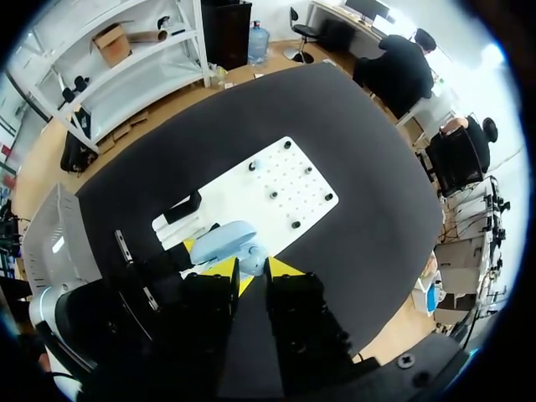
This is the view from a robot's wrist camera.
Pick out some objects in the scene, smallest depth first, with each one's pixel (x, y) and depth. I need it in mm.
1. white perforated board: [277, 190], 296 mm
2. white metal shelf: [139, 88], 1047 mm

